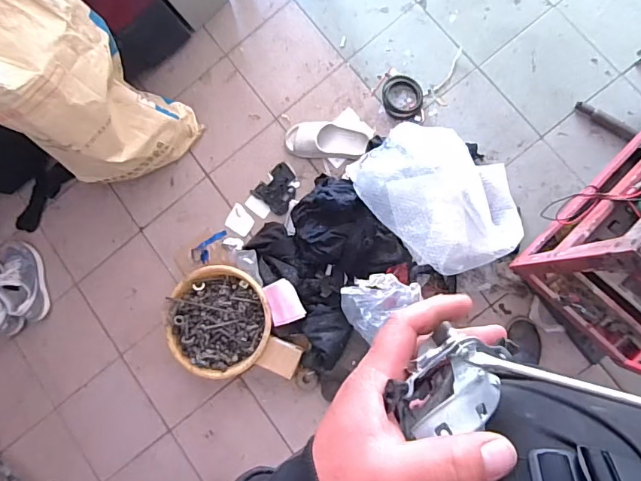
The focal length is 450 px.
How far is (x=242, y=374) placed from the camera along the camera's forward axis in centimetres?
145.5

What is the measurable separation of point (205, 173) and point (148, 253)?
0.331 metres

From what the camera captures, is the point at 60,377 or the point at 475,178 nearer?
the point at 475,178

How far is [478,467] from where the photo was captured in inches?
8.84

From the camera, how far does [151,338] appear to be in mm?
1542

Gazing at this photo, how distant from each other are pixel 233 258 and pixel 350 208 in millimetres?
436

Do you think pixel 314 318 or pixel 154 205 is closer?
pixel 314 318

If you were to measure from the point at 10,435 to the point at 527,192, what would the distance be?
1.851m

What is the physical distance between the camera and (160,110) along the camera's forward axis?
144.2 centimetres

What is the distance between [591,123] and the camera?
4.248 ft

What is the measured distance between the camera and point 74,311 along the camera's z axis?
1.595 m

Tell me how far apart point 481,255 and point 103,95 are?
3.683ft

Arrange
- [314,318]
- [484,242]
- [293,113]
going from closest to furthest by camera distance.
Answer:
[484,242]
[314,318]
[293,113]

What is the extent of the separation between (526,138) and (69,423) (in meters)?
1.731

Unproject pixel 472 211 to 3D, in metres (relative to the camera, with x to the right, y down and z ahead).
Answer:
(0.423, -0.080, 1.232)

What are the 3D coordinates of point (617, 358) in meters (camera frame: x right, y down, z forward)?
(0.747, 0.296, 1.094)

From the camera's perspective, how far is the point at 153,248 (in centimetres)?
157.0

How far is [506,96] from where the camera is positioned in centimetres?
136.2

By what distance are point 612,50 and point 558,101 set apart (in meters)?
0.219

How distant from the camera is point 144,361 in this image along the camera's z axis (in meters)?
1.540

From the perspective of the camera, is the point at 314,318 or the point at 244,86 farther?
the point at 244,86

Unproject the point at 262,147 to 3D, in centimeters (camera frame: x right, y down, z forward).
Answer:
(-19.1, -31.3, 152.7)

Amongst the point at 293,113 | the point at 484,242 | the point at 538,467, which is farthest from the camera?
the point at 293,113
